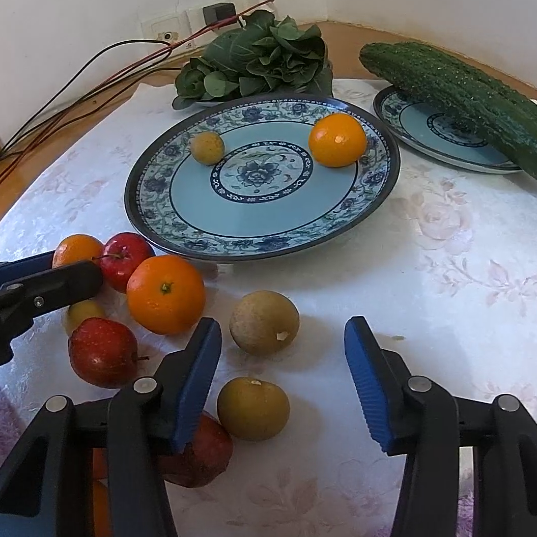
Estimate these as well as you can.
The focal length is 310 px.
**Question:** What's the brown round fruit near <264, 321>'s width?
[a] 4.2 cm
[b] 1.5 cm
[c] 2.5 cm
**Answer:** [c]

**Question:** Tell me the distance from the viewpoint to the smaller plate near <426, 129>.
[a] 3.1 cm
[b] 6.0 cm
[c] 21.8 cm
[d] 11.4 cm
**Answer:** [c]

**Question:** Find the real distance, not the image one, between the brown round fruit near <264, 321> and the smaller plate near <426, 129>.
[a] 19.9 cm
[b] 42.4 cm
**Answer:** [a]

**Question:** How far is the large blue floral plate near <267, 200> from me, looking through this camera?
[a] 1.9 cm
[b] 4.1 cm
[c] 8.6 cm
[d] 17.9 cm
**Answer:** [d]

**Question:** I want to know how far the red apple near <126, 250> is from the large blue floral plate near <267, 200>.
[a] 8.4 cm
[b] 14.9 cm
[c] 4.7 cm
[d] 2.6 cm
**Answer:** [a]

